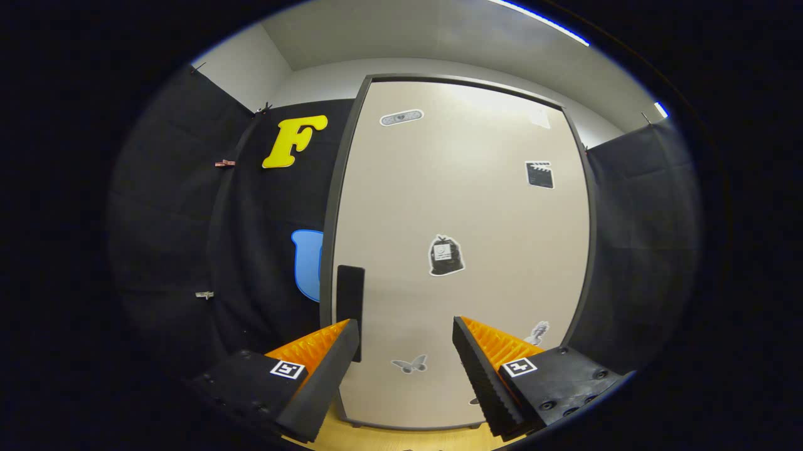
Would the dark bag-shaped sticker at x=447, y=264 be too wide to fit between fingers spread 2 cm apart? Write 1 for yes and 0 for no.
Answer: 1
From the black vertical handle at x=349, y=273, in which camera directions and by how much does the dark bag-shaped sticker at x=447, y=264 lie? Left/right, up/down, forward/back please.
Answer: 11.4 cm to the right; 1.4 cm up; 0.4 cm back
